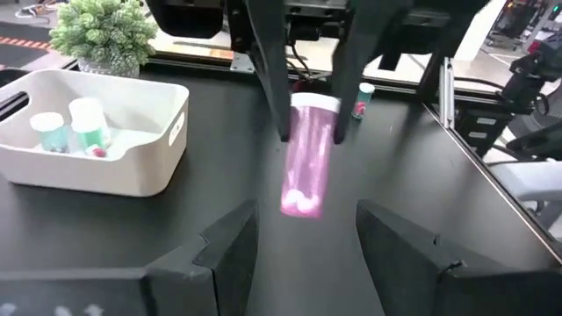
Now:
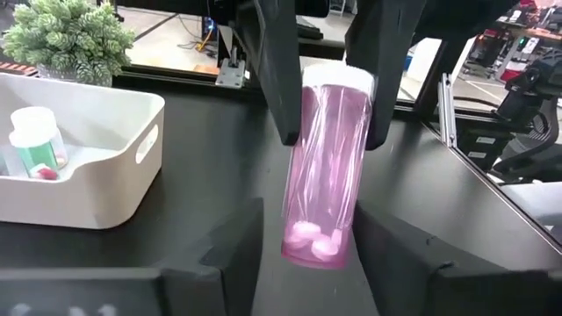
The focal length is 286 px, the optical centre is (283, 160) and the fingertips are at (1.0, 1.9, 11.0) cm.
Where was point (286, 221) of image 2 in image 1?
[282, 191]
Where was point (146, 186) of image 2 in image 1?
[175, 163]
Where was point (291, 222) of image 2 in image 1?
[285, 191]
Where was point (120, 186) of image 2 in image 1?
[158, 164]
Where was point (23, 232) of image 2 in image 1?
[82, 198]
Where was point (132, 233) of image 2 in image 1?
[167, 200]
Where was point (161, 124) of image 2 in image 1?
[186, 110]
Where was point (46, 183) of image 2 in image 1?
[100, 160]
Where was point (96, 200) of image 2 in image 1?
[140, 175]
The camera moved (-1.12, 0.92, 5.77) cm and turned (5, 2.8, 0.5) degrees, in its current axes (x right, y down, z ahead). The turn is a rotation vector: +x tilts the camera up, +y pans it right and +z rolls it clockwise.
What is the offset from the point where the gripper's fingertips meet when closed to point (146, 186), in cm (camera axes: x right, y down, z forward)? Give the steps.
In image 1: (175, 163)
Lens distortion: small, but the parallax is too slight for a reliable depth
Estimated depth ≈ 29.4 cm
Right of the camera ≈ -14.3 cm
Down from the camera ≈ 2.7 cm
Offset = (right, down, depth) − fingertips = (-14.3, 2.7, 29.4) − (1.0, 1.9, 11.0) = (-15.3, 0.8, 18.4) cm
Would the fingertips close on that exact spot? no
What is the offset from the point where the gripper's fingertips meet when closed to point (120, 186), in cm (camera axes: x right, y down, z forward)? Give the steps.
In image 1: (158, 164)
Lens distortion: small
Corrected for the turn = (158, 164) rotated by (-5, -2.8, -0.5) degrees = (140, 191)
Shift in x = 140 − 120 = 20 px
Pixels from centre = 140 − 283 = -143 px
Depth = (focal length × move right − pixels from centre × move ahead) / shift = (286 × (-1.12) − (-143) × 5.77) / 20 = (-320.32 − (-825.11)) / 20 = 504.79 / 20 = 25.2 cm
Right of the camera = (x − centre x) × depth / focal length = (120 − 283) × 25.2 / 286 = -14.4 cm
Down from the camera = (y − centre y) × depth / focal length = (186 − 160) × 25.2 / 286 = 2.3 cm
Offset = (right, down, depth) − fingertips = (-14.4, 2.3, 25.2) − (1.0, 1.9, 11.0) = (-15.4, 0.4, 14.2) cm
Would the fingertips close on that exact spot? no
